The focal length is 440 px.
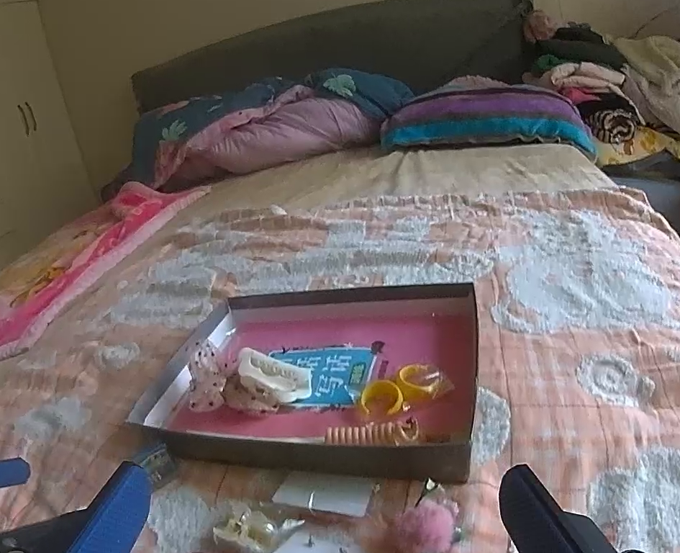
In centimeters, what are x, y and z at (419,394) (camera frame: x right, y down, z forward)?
(6.6, 9.6, 35.0)

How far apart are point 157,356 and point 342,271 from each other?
0.899 ft

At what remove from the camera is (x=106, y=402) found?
45.0cm

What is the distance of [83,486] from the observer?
33.3 cm

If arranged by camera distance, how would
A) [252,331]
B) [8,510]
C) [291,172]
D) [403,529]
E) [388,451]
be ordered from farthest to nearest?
[291,172]
[252,331]
[8,510]
[388,451]
[403,529]

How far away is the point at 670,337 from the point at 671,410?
0.103m

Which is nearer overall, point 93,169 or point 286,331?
point 286,331

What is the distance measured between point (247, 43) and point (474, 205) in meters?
1.854

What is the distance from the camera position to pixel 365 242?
0.702 m

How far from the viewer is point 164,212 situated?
1203 millimetres

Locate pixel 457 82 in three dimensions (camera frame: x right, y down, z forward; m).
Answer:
(0.430, -0.731, 1.492)

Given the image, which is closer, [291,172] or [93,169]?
[291,172]

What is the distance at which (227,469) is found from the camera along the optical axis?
1.090 feet

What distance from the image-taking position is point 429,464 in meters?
0.278

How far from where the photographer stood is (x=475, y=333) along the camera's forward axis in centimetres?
37.7

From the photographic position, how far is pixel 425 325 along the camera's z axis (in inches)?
18.07

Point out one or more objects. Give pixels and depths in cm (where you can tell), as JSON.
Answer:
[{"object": "pink pom-pom", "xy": [426, 527], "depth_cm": 22.9}, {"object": "pink blanket", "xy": [55, 279]}, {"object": "pink floor", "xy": [263, 425], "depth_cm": 36.9}, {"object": "headboard", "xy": [460, 38], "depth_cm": 180.8}]

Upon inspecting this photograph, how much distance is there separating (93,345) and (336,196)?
0.612 metres
